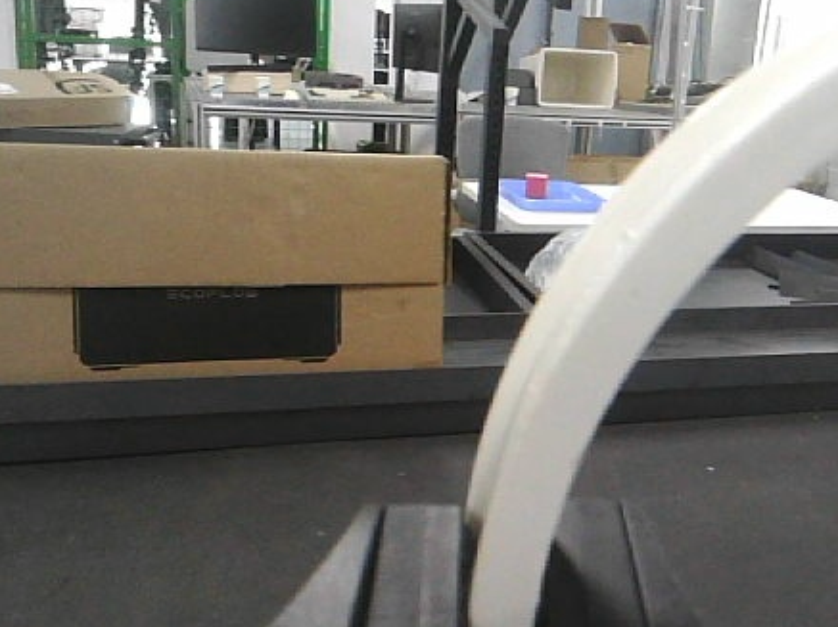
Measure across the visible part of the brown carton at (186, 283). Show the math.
True span ≈ 21.8 cm
Edges: (186, 150), (186, 374)
Apparent span = 374 − 150 = 224 px
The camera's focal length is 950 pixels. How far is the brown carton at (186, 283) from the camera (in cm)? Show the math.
Distance = focal length × true span ÷ apparent span = 950 × 21.8 ÷ 224 = 92.5 cm
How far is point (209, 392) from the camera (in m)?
0.920
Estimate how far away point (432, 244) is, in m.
0.963
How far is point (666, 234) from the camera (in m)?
0.089
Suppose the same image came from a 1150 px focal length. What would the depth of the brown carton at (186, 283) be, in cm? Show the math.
Distance = focal length × true span ÷ apparent span = 1150 × 21.8 ÷ 224 = 111.9 cm
